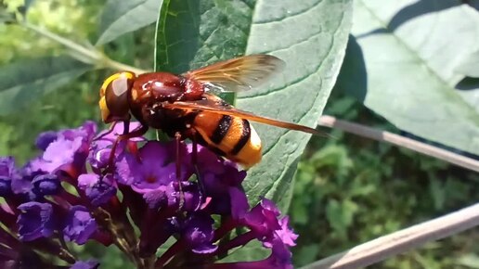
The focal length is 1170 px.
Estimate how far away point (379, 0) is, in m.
0.153
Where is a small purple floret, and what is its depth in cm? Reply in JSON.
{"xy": [35, 221], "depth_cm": 11.9}
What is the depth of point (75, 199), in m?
0.125
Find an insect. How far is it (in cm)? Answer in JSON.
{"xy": [194, 105], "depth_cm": 12.4}
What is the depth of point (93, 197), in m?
0.119
